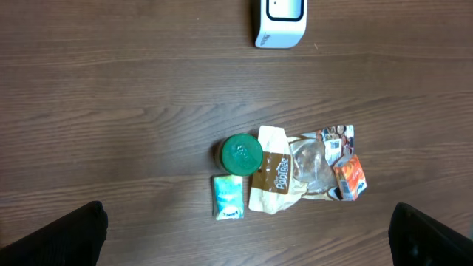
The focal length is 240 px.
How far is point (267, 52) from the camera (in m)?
0.489
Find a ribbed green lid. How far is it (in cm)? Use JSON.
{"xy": [242, 151], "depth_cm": 37.0}
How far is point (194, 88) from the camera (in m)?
0.449
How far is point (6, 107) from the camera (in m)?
0.379
